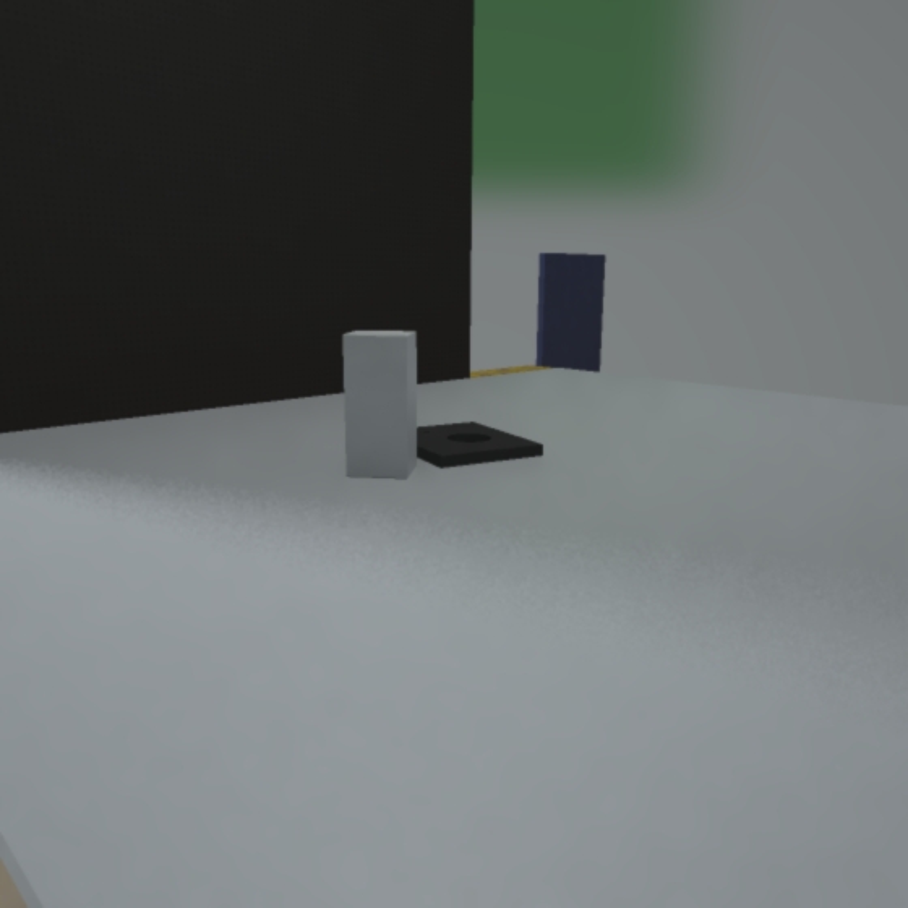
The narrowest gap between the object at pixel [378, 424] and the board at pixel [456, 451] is 1.2 cm.
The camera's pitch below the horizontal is 13°.
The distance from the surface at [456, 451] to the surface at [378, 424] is 7.4 cm.
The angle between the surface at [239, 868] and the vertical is 90°.
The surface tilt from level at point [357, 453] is 90°.
